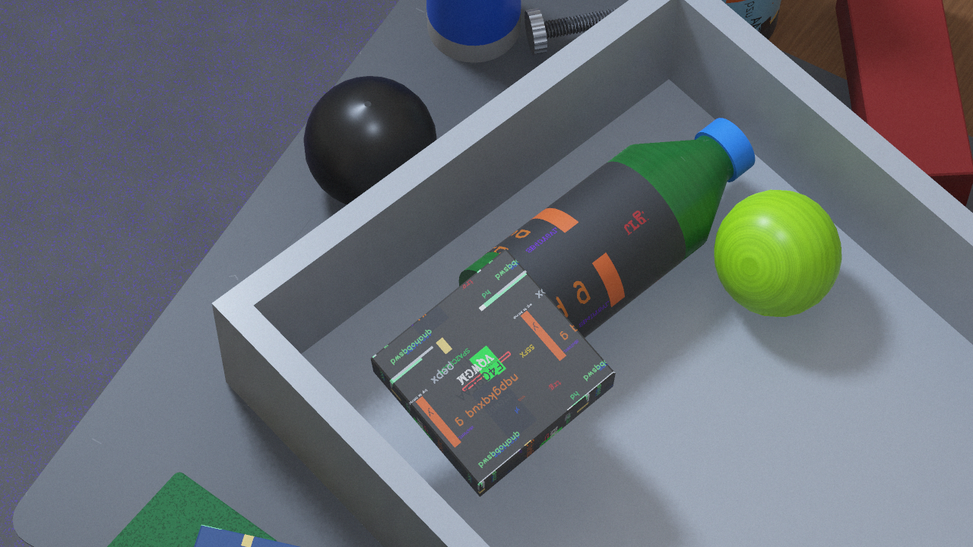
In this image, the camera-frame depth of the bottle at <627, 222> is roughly 120 cm.
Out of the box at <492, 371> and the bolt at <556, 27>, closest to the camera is the box.
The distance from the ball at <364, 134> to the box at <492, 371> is 16 cm.
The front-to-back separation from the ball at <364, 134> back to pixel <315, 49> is 120 cm.
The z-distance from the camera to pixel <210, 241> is 231 cm.
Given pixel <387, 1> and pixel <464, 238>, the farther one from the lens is pixel <387, 1>.
